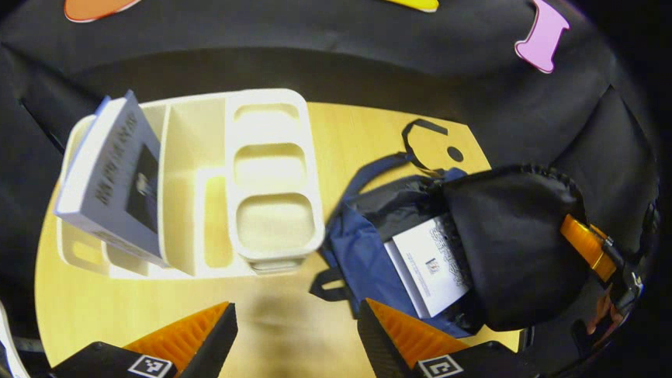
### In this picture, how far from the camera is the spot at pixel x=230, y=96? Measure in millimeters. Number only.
266

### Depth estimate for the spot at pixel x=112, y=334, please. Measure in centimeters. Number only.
20.7

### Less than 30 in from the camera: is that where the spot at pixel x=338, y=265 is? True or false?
True

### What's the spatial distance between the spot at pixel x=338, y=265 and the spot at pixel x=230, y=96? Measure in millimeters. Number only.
321

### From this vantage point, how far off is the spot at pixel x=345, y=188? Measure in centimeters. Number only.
44.5

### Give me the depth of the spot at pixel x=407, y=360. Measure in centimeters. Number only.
7.5

